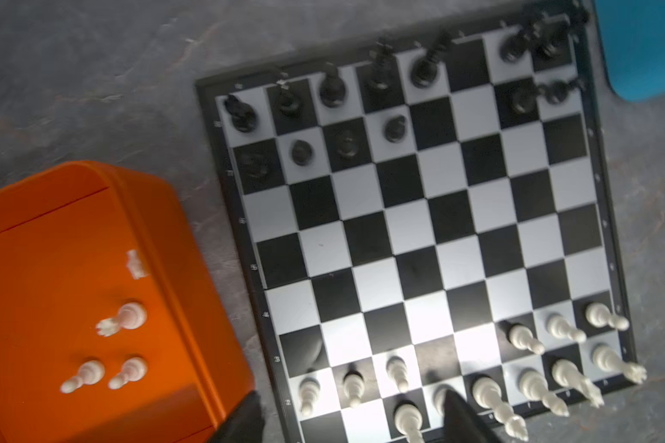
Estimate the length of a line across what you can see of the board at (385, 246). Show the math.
True size: about 27.6 cm
Edges: (246, 281), (608, 191)
Size in pixels = sqrt((608 - 246)^2 + (281 - 191)^2) = 373 px
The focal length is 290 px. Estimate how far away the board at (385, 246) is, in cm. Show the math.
Depth = focal length * true size / size in pixels = 290 * 27.6 / 373 = 21.5 cm
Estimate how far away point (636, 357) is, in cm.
22.8
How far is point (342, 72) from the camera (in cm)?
19.9
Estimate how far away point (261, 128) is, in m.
0.199
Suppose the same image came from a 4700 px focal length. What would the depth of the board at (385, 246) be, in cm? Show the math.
Depth = focal length * true size / size in pixels = 4700 * 27.6 / 373 = 347.8 cm
